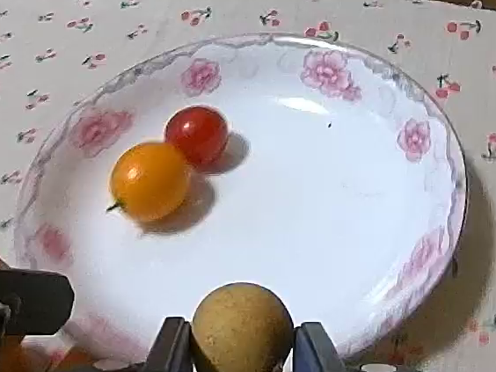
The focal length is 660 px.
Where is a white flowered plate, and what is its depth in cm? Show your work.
Pixel: (332, 201)
Opposite edges: (19, 203), (466, 188)
Size in pixels = √((466 − 19)² + (203 − 188)²) = 447 px
Real size ≈ 18.4 cm
Depth = focal length × real size ÷ size in pixels = 660 × 18.4 ÷ 447 = 27.2 cm
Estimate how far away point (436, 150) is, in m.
0.26
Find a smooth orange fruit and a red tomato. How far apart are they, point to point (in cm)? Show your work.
Smooth orange fruit: at (152, 173), depth ≈ 27.4 cm
Red tomato: at (196, 130), depth ≈ 29.2 cm
Offset in the image plane ≈ 2.6 cm
Depth offset = 29.2 − 27.4 = 1.8 cm
Total distance = √(offset in the image plane² + depth offset²) = √(2.6² + 1.8²) = 3.2 cm
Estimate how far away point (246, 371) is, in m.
0.13
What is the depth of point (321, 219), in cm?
27.7
